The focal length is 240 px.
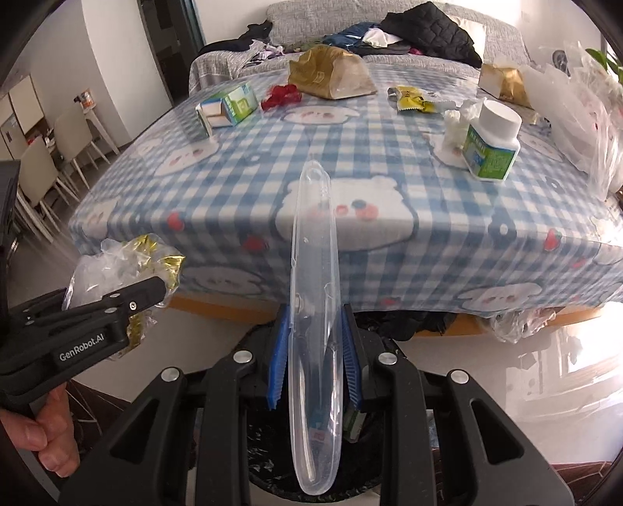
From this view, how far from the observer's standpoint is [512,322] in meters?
0.30

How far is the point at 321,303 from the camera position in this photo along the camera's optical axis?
0.13 m

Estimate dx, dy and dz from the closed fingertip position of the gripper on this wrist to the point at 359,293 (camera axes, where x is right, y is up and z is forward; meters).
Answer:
(0.041, -0.004, 0.111)

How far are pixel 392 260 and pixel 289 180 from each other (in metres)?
0.11

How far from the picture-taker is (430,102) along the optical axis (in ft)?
0.80

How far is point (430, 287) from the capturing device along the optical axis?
217 millimetres

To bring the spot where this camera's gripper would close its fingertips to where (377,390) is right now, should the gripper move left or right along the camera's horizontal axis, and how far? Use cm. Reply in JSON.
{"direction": "right", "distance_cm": 1.7}

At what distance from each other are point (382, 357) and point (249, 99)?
37.5cm

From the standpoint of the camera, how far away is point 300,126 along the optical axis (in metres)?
0.26

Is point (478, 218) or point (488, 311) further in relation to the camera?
point (488, 311)

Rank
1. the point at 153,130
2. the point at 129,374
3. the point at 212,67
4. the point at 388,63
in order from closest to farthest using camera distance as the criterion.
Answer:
the point at 153,130 < the point at 129,374 < the point at 388,63 < the point at 212,67

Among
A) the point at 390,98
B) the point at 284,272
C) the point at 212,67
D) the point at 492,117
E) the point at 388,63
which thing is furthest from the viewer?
the point at 212,67

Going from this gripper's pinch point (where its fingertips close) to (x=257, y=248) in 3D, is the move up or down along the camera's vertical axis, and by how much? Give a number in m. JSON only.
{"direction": "up", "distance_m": 0.041}

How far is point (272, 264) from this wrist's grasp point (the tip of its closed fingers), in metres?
0.10

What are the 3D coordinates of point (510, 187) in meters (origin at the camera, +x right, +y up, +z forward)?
(0.181, 0.062, 0.166)

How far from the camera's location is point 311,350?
117 mm

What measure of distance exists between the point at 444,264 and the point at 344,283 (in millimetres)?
94

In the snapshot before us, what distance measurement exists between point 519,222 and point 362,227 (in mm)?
135

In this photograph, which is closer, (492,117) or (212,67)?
(492,117)

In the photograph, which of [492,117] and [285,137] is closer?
[492,117]

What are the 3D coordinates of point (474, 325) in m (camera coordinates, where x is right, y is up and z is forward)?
(0.297, -0.136, 0.370)

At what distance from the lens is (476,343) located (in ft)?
1.61

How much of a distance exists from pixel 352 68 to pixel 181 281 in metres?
0.39

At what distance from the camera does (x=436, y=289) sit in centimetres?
22.1

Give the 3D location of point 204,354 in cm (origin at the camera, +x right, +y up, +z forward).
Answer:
(-31.6, -28.2, 57.6)

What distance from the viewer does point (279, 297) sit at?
0.930 ft

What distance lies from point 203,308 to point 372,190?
1.449ft
